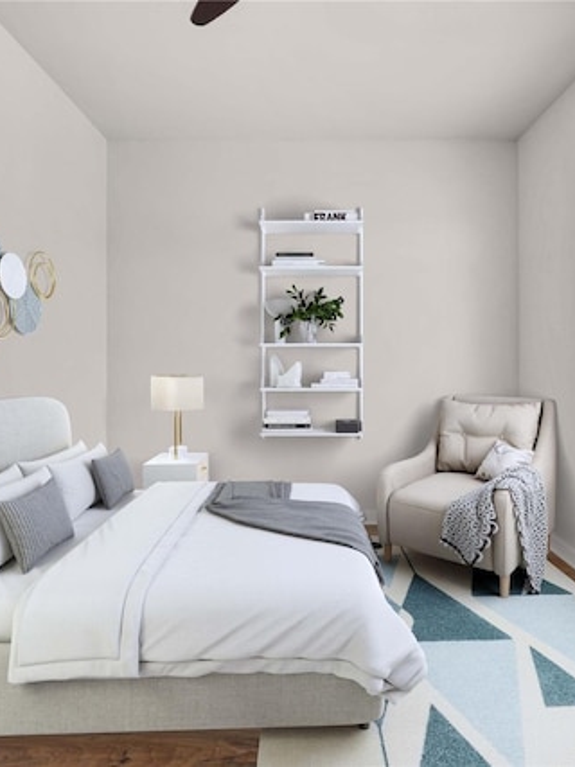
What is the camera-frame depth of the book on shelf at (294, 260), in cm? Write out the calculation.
Edge pixels: (270, 262), (325, 262)
True span parallel to the image plane: about 39.5 cm
Span in the image = 325 - 270 = 55 px
Focal length: about 560 px
Depth = focal length * true span / span in the image = 560 * 39.5 / 55 = 402.2 cm
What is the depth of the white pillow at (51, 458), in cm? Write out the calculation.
Edge pixels: (19, 470), (86, 446)
True span parallel to the image plane: about 35.5 cm
Span in the image = sqrt((86 - 19)^2 + (470 - 446)^2) = 71 px
Depth = focal length * true span / span in the image = 560 * 35.5 / 71 = 280.0 cm
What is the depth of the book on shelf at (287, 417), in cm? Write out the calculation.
Edge pixels: (262, 419), (311, 419)
True span parallel to the image plane: about 35.2 cm
Span in the image = 311 - 262 = 49 px
Depth = focal length * true span / span in the image = 560 * 35.2 / 49 = 402.3 cm
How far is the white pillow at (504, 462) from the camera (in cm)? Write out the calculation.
Edge pixels: (475, 475), (532, 452)
True span parallel to the image plane: about 37.7 cm
Span in the image = sqrt((532 - 475)^2 + (475 - 452)^2) = 61 px
Depth = focal length * true span / span in the image = 560 * 37.7 / 61 = 346.1 cm
